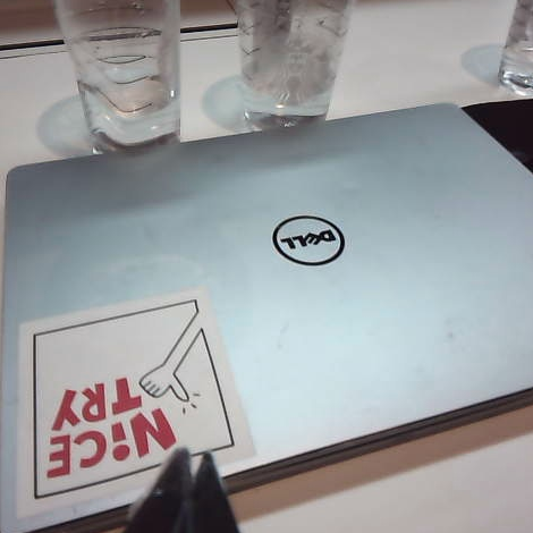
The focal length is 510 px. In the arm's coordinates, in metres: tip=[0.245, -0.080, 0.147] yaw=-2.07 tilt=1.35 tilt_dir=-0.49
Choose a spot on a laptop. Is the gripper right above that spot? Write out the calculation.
Laptop: pixel (326, 298)
Going straight down, the gripper lands: below the picture
Offset right in the picture ≈ 0.047 m
Offset up in the picture ≈ 0.137 m
Picture right, in the arm's axes = (cos(yaw), sin(yaw)) = (cos(-2.07), sin(-2.07)) = (-0.479, -0.878)
Picture up, in the arm's axes = (-sin(yaw), cos(yaw)) = (0.878, -0.479)
Move = offset right · picture right + offset up · picture up = 0.047 · (-0.479, -0.878) + 0.137 · (0.878, -0.479) = (0.098, -0.107) m
Target = tip + move = (0.245, -0.080) + (0.098, -0.107) = (0.343, -0.187) m
Length of the move = √(0.098² + (-0.107)²) = 0.145 m
Lined up (within 0.02 m)? 0.145 ≥ 0.02, so no
